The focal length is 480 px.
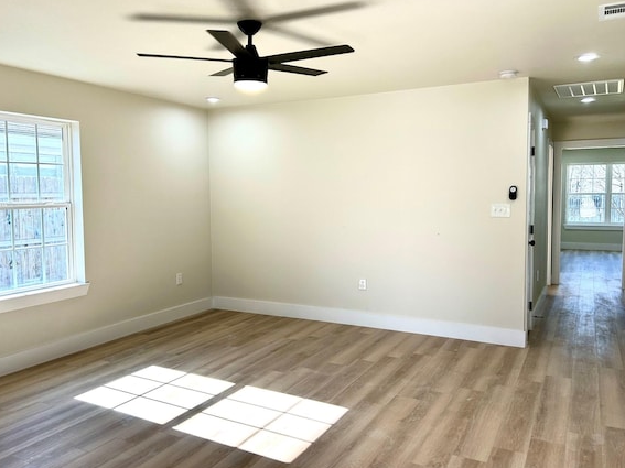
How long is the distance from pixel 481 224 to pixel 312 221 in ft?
5.93

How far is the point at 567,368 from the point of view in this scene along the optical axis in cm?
389

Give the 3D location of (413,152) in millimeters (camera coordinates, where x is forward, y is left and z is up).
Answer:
(4787, -1019, 822)

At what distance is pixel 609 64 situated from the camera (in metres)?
3.83

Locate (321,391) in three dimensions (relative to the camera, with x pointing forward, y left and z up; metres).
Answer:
(3.46, -0.06, -1.14)

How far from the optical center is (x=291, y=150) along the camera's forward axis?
542 centimetres

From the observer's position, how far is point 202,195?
581 cm

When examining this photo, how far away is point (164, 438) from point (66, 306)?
2.05 m

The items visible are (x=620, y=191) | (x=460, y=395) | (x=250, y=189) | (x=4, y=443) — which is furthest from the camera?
(x=620, y=191)

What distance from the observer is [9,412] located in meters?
3.13

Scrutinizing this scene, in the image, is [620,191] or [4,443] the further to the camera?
[620,191]

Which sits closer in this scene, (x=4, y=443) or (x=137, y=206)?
(x=4, y=443)

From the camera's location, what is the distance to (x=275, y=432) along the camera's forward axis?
2.87m

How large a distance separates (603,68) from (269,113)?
3306 mm

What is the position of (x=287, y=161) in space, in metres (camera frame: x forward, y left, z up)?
(5.46, 0.29, 0.84)

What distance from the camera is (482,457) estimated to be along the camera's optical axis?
102 inches

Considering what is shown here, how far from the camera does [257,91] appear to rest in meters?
2.79

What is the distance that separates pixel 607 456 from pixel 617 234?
403 inches

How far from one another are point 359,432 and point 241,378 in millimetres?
1181

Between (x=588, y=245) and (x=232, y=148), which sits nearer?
(x=232, y=148)

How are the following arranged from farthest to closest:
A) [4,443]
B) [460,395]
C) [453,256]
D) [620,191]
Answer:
[620,191] > [453,256] > [460,395] > [4,443]

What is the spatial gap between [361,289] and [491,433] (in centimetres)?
245

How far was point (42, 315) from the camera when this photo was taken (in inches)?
159
